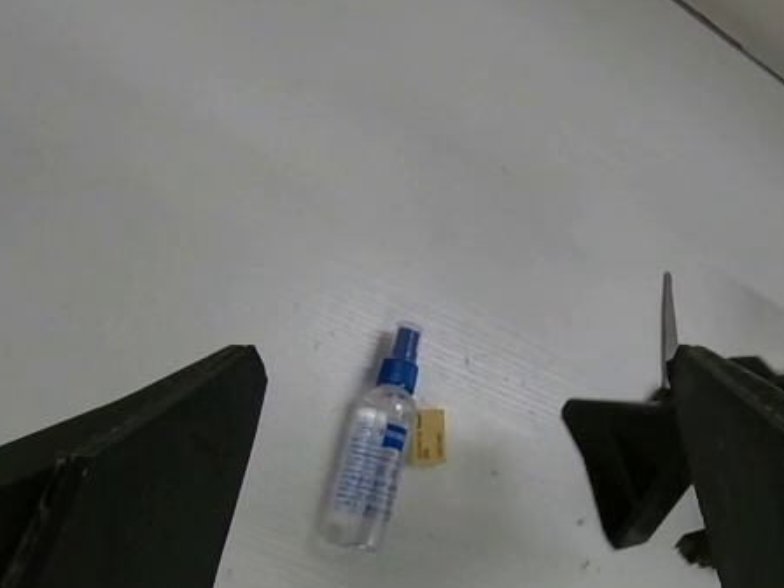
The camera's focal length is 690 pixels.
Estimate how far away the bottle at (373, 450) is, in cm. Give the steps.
Actual size: about 12.8 cm
Edges: (350, 547), (405, 323)
Apparent size = sqrt((405 - 350)^2 + (547 - 323)^2) = 231 px
Distance from the camera = focal length * actual size / apparent size = 690 * 12.8 / 231 = 38.2 cm
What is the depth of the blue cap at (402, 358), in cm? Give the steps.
Actual size: about 3.7 cm
Edges: (395, 385), (412, 326)
Apparent size = sqrt((412 - 395)^2 + (385 - 326)^2) = 61 px
Distance from the camera = focal length * actual size / apparent size = 690 * 3.7 / 61 = 41.9 cm
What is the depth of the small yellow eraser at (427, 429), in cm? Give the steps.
Actual size: about 3.2 cm
Edges: (427, 410), (427, 464)
Apparent size = 464 - 410 = 54 px
Distance from the camera = focal length * actual size / apparent size = 690 * 3.2 / 54 = 40.9 cm
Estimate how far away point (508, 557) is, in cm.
42.3
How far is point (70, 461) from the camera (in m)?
0.084
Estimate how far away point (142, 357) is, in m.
0.357
